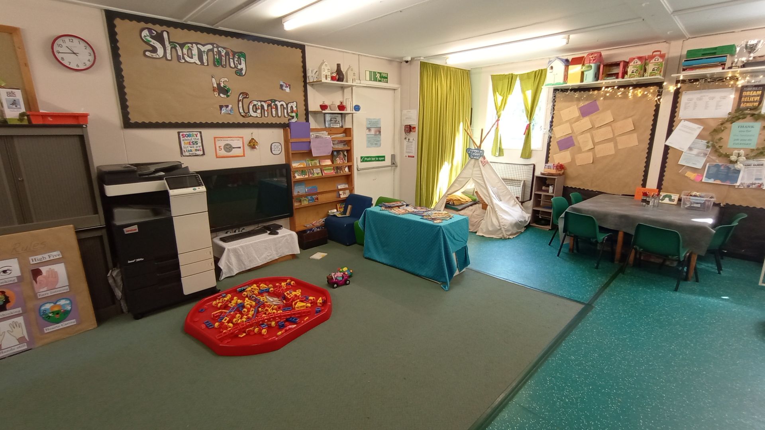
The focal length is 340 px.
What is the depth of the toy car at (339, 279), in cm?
370.5
